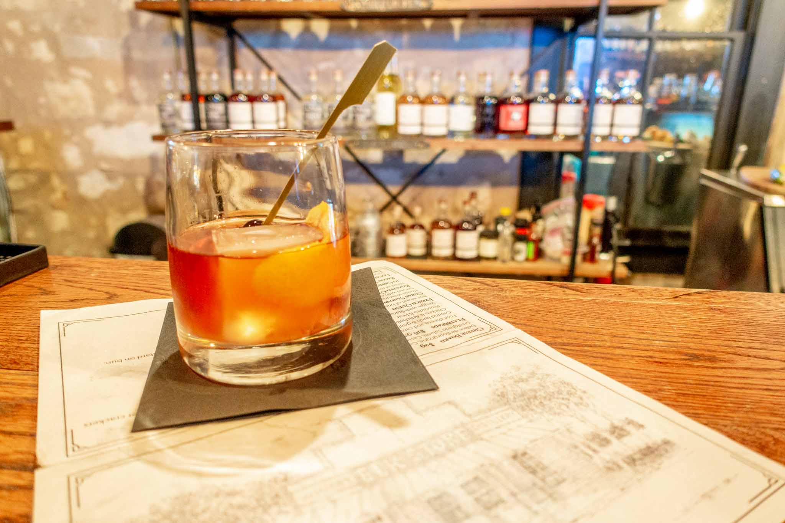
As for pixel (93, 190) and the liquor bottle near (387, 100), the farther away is pixel (93, 190).
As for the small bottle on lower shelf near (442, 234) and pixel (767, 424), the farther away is the small bottle on lower shelf near (442, 234).
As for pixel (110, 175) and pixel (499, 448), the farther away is pixel (110, 175).
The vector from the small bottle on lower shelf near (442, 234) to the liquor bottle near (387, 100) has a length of 0.5 meters.
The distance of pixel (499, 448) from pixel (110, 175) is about 2.3 meters.
